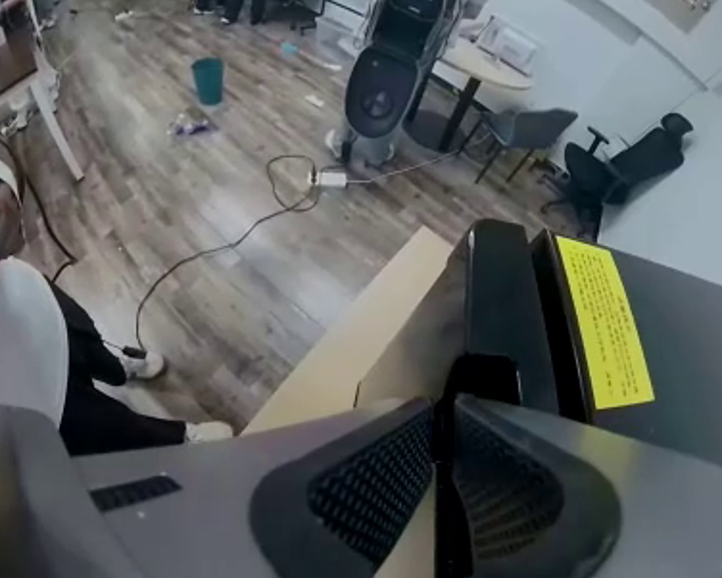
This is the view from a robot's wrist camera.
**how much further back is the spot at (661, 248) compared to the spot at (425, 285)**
Looks like 36.9 cm.

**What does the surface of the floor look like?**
It has a wood-grain plank pattern in greyish-brown tones.

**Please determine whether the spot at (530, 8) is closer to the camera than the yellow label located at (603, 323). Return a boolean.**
False

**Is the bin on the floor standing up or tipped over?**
Standing upright

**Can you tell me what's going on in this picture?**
It's a tilted view from a gripper of a room with a wood-look floor, where a person sits at the left, cables trail across the floor, and chairs, a round table and a bin stand farther back.

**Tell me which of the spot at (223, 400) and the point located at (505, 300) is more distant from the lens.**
The spot at (223, 400) is the more distant one.

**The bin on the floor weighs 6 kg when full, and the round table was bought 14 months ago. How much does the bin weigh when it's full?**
It weighs 6 kg when full.

